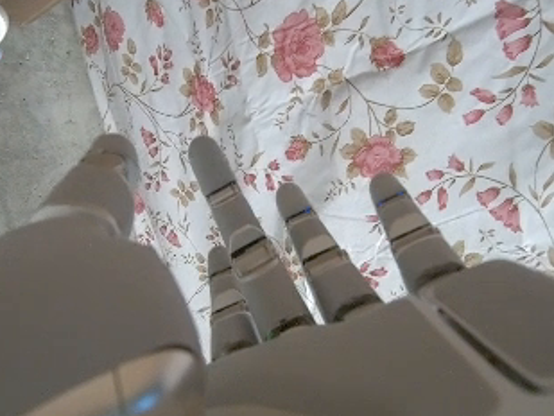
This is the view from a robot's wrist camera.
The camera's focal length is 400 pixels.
Q1. Verify: the point at 488,110 has smaller depth from the camera than the point at 149,121.
A. No
B. Yes
A1. B. Yes

Q2. Which one is closer up, the point at 445,201 or the point at 38,13?
A. the point at 445,201
B. the point at 38,13
A2. A. the point at 445,201

Q3. I want to know how far the point at 445,201 is from the point at 149,121.
A. 103 centimeters
B. 52 centimeters
C. 202 centimeters
A3. B. 52 centimeters

Q4. Depth to the point at 264,40, please.
A. 58 centimeters
B. 27 centimeters
A4. A. 58 centimeters

Q5. How far is the point at 488,110 located from the point at 389,8?
A. 5 centimeters
B. 8 centimeters
C. 15 centimeters
A5. C. 15 centimeters

Q6. distance the point at 264,40 and the point at 452,207
A. 15 centimeters
B. 33 centimeters
A6. B. 33 centimeters

